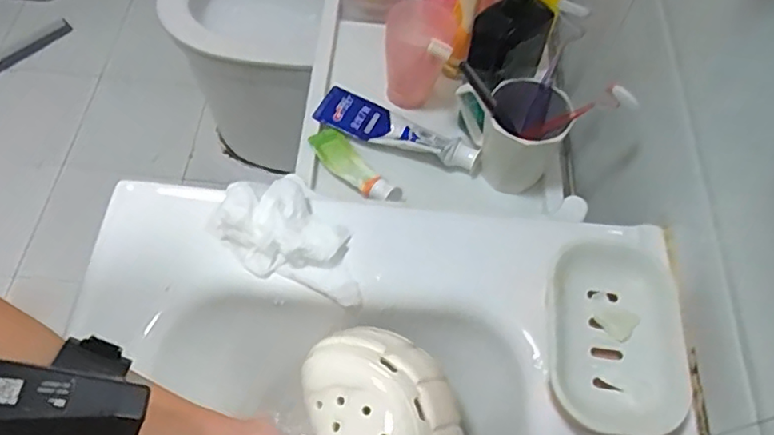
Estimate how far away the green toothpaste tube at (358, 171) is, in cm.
65.1
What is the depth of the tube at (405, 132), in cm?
69.0
